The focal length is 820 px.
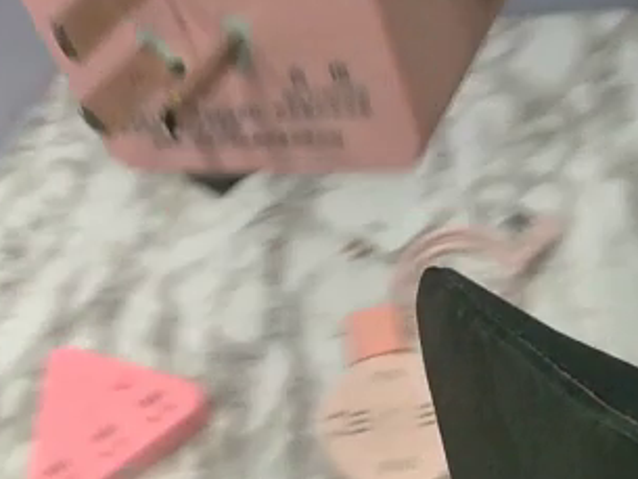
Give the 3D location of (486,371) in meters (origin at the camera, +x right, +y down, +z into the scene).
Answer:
(0.023, 0.018, 0.120)

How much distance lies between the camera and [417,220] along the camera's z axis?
70.7cm

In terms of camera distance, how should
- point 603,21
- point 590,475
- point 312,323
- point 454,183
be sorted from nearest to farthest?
1. point 590,475
2. point 312,323
3. point 454,183
4. point 603,21

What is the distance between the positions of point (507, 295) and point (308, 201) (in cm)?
20.2

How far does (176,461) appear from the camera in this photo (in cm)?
60.9

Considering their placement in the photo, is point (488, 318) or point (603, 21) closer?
point (488, 318)

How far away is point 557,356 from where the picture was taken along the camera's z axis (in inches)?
4.16

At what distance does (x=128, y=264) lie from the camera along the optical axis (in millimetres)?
754

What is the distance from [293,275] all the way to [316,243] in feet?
0.122

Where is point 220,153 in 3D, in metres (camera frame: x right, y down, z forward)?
(-0.015, -0.013, 0.124)

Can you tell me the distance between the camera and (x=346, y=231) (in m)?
0.718

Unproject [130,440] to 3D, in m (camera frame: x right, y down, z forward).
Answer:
(-0.137, 0.145, 0.591)

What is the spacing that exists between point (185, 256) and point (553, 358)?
65.7 centimetres

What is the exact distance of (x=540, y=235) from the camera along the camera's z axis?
66.5 cm

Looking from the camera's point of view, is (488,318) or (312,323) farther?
(312,323)

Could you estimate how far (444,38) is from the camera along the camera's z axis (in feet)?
0.382

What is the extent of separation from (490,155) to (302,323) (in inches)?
8.89

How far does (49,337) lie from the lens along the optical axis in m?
0.717

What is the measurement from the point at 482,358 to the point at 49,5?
81 millimetres

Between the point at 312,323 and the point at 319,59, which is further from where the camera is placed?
the point at 312,323

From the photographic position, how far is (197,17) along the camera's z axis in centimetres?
10.8

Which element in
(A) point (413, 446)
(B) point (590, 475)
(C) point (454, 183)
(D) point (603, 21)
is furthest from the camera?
(D) point (603, 21)

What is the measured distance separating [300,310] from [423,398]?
146mm
